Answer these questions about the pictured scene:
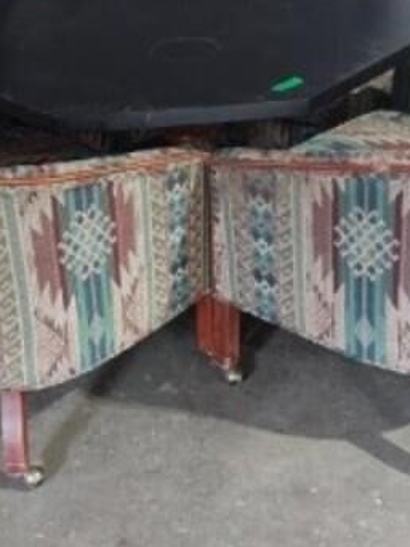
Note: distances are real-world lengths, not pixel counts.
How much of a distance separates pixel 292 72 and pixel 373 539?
0.85 metres

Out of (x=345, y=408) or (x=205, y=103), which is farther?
(x=345, y=408)

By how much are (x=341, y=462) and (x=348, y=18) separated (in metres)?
0.92

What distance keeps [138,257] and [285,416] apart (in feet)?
1.74

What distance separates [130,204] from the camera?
1.44 m

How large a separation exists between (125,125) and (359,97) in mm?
910

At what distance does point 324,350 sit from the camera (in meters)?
2.01

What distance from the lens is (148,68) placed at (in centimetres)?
167

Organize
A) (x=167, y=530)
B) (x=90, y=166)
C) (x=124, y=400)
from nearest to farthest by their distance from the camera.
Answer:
(x=90, y=166) → (x=167, y=530) → (x=124, y=400)

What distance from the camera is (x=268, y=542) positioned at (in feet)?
5.09

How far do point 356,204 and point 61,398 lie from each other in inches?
33.2

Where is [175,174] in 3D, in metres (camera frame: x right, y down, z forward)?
(-0.05, -0.17, 1.47)

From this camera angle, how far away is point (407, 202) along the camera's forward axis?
1.33m

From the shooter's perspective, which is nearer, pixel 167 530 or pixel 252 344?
pixel 167 530

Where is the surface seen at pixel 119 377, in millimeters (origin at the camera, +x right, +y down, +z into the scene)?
(-192, 233, 1945)

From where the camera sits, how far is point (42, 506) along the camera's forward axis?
1.63 m

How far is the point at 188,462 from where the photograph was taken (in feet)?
5.64

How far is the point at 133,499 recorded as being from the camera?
164cm

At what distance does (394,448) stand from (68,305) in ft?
2.36

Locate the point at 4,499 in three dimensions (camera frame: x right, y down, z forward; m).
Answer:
(-0.38, 0.43, 1.64)

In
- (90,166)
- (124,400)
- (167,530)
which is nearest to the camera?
(90,166)

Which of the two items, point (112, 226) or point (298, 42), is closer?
point (112, 226)

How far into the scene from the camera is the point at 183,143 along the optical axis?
1.70m
